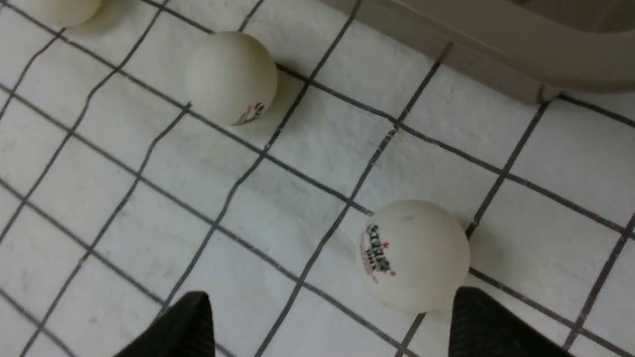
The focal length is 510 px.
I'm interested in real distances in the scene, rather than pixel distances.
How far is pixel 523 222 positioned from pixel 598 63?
0.088 m

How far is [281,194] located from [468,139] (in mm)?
82

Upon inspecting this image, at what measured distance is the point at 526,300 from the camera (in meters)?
0.188

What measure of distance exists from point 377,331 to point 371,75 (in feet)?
0.366

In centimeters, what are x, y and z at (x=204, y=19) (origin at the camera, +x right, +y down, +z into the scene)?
(-5.7, -8.0, 26.1)

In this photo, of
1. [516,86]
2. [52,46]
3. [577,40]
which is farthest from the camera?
[52,46]

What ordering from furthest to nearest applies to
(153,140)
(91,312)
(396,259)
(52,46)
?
(52,46), (153,140), (91,312), (396,259)

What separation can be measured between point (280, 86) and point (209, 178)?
54 mm

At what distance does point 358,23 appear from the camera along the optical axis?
0.241m

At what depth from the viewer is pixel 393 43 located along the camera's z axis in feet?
0.767

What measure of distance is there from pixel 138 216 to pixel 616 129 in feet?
0.672

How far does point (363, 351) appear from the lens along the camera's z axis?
0.194m

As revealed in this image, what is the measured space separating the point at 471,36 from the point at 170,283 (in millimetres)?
159

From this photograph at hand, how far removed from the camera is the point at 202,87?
0.694ft

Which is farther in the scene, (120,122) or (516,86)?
(120,122)

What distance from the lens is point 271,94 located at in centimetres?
22.1

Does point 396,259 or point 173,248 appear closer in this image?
point 396,259

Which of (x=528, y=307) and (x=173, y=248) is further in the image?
(x=173, y=248)

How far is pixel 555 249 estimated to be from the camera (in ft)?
0.630

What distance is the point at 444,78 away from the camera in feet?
0.734

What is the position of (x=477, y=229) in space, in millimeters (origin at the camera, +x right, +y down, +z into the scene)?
(63, 20, 200)

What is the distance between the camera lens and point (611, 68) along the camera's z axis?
4.78 inches

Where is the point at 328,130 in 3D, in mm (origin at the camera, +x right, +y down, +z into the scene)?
(5, -21, 228)
